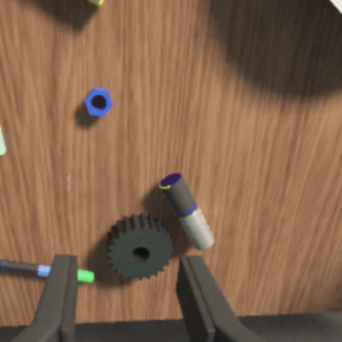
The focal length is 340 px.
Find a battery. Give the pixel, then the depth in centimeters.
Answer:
(186,211), 19.7 centimeters

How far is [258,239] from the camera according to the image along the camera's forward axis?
23.4cm

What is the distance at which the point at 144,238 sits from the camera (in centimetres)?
19.6

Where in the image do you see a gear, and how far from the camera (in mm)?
[138,236], 195 mm

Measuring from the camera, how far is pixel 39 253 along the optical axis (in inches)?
7.98

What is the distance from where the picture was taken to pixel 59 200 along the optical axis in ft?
0.631

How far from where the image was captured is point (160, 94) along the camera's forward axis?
0.601 ft

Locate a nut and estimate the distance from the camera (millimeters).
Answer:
(94, 109), 172 millimeters

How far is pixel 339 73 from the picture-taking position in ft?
0.662

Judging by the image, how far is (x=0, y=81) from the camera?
0.162 m
